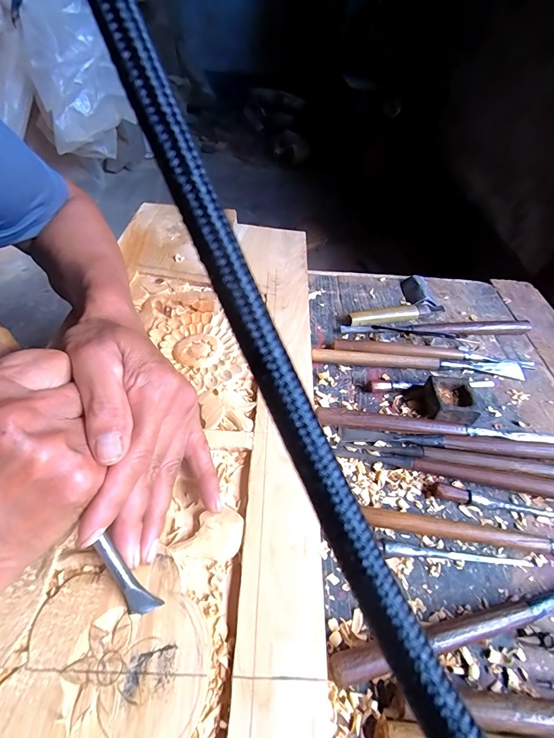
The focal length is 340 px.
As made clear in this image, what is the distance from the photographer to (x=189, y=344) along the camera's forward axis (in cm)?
34.9

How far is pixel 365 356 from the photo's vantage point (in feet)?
1.361

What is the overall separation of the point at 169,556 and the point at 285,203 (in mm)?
2387

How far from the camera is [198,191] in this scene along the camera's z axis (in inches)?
97.82

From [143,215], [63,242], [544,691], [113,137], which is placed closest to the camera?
[544,691]

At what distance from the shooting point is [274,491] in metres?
0.251

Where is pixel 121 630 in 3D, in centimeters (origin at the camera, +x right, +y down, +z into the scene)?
(-8.7, 14.7, 19.1)

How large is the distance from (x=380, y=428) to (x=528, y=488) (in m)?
0.136

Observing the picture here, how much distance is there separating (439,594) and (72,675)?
246 mm

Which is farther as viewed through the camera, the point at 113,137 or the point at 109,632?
the point at 113,137

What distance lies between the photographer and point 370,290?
53.5 cm

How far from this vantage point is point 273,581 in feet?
0.700

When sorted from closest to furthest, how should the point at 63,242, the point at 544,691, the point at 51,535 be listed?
the point at 51,535
the point at 544,691
the point at 63,242

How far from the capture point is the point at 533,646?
0.238 meters

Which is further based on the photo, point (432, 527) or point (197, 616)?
point (432, 527)

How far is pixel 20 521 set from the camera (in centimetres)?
16.7

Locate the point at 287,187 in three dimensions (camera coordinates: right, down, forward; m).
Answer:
(0.068, -1.215, 2.285)

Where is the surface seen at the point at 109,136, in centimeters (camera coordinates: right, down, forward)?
(-64.6, -89.9, 132.2)

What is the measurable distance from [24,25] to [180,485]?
4.726 feet

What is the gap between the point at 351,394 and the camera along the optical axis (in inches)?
15.47

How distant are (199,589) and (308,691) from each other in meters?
0.080

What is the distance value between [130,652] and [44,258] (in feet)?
1.183

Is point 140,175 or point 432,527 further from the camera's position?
point 140,175
